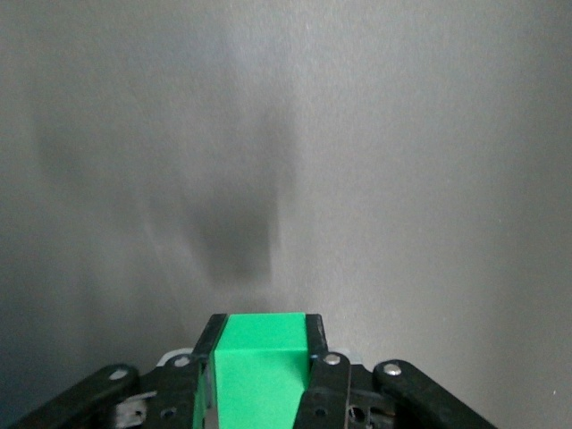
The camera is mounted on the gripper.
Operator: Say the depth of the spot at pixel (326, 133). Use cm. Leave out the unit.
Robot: 20.2
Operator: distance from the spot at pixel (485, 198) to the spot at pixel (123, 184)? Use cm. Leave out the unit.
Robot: 22.1
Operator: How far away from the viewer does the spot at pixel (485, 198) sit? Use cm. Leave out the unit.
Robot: 22.0
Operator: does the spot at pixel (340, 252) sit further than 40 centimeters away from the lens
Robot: nope
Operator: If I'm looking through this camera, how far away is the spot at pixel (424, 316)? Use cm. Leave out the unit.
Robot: 23.3
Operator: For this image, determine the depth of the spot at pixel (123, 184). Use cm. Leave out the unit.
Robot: 19.7
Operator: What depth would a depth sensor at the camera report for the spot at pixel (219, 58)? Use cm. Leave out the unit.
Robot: 18.8
